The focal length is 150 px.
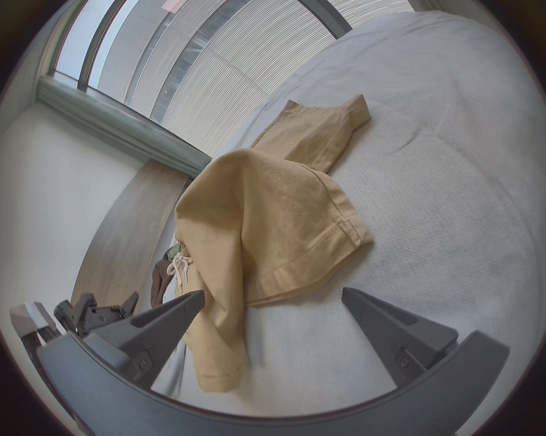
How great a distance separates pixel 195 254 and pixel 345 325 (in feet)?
0.42

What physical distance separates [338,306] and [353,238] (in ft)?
0.14

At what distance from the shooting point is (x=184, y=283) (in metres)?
0.23

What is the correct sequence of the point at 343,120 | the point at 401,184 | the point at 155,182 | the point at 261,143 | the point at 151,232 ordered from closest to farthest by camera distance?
the point at 401,184
the point at 343,120
the point at 261,143
the point at 151,232
the point at 155,182

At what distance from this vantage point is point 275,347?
0.10m

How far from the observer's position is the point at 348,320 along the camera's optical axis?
0.230 feet

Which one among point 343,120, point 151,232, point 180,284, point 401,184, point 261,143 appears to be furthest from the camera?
point 151,232

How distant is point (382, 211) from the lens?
0.263 feet

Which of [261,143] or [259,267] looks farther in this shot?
[261,143]

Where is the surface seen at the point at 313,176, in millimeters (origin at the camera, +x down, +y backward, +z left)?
(-29, -98, -28)

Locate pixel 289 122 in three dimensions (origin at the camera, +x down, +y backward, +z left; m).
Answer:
(-0.171, -0.233, -0.031)

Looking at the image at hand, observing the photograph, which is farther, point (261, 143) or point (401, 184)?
point (261, 143)

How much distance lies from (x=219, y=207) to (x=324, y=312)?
0.12 metres

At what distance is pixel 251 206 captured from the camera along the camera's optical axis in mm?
122

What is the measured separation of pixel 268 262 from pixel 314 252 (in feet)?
0.15

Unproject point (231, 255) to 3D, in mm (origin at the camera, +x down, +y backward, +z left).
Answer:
(34, -129, 36)

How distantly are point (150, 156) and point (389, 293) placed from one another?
58.85 inches

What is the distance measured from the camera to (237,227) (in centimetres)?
14.2

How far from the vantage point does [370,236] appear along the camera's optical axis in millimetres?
78

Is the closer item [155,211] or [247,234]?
[247,234]

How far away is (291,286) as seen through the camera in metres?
0.10

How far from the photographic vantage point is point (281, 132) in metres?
0.23

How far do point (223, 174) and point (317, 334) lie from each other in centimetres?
13.9
